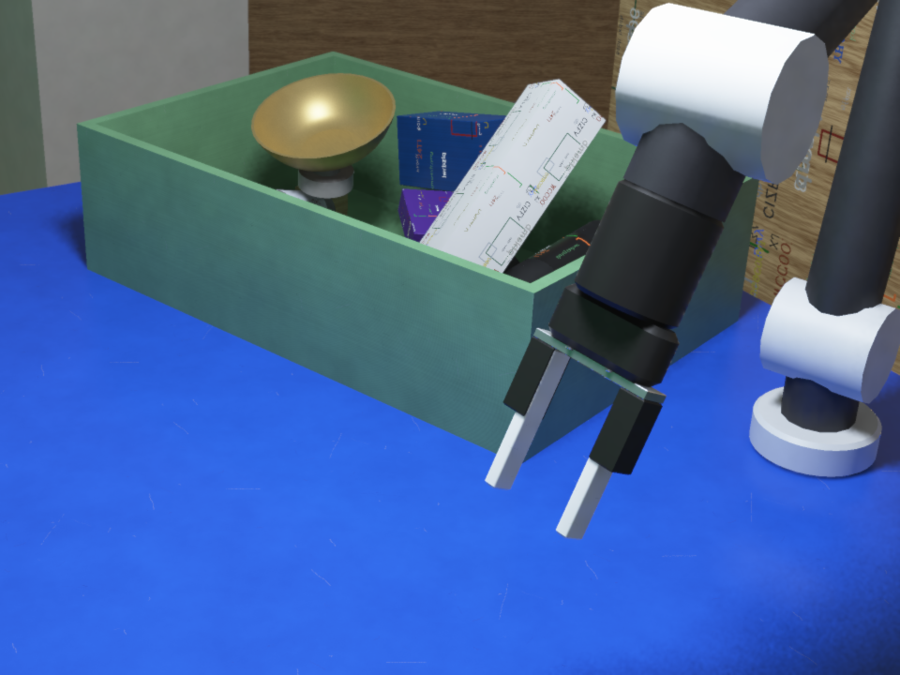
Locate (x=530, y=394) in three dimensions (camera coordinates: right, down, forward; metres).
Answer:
(0.051, 0.036, 0.928)

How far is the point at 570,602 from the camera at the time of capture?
3.731 ft

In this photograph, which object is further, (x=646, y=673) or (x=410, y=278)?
(x=410, y=278)

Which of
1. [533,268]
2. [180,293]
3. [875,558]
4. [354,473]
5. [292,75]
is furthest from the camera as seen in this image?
[292,75]

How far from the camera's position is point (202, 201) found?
147.0 cm

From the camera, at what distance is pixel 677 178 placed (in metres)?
0.858

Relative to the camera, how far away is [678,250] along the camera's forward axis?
2.833 feet

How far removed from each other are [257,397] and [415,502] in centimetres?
23.0

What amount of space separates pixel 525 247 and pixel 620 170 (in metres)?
0.174

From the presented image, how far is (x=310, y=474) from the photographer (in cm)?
128.2

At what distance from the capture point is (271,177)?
1807 millimetres

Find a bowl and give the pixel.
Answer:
(324, 121)

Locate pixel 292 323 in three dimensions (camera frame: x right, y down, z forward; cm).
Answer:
(-15.5, -1.3, 144.6)

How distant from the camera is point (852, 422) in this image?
1330 mm

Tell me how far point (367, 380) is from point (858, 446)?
457mm

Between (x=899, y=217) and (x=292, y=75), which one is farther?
(x=292, y=75)

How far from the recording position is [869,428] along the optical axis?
4.358 feet

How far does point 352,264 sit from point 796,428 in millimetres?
431
